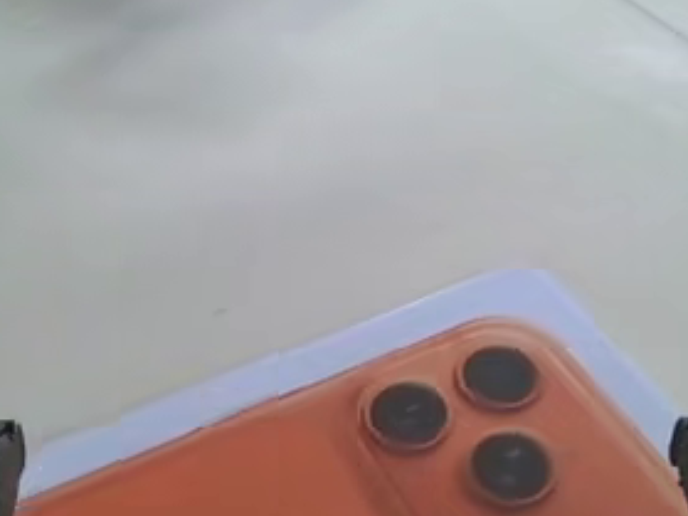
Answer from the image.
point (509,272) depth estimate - 23.8 cm.
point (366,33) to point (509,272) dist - 11.4 cm.
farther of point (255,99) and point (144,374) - Point (255,99).
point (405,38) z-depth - 31.7 cm.
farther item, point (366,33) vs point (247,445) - Point (366,33).
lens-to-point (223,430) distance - 19.9 cm.
